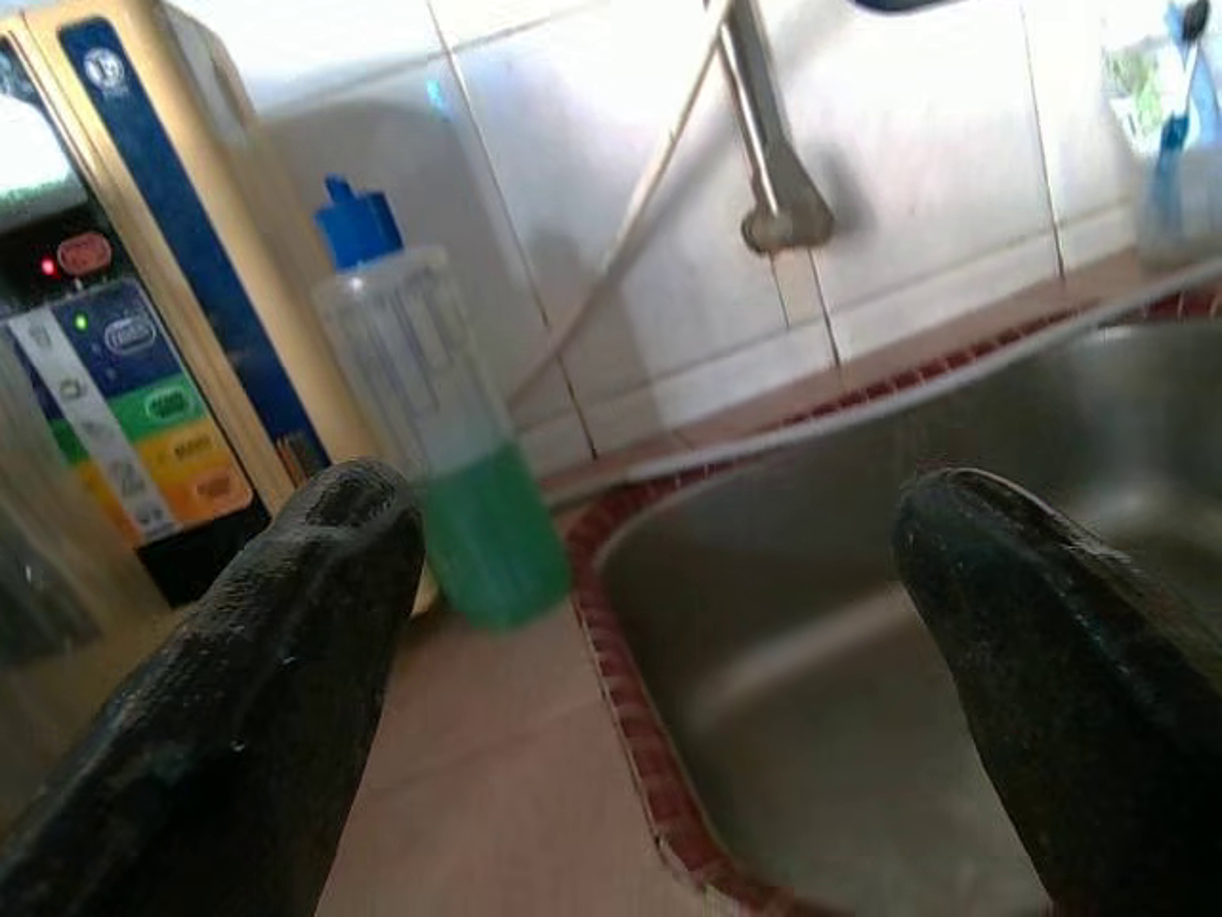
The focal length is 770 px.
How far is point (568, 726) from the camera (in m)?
0.29
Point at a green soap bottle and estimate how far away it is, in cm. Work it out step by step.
Location: (392, 306)
Endpoints: (339, 178), (518, 623)
Apparent size = √((518 - 339)² + (623 - 178)²) = 480 px
Real size ≈ 21.5 cm
Depth = focal length · real size / apparent size = 770 · 21.5 / 480 = 34.5 cm
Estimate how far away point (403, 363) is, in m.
0.32
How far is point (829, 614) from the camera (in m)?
0.52
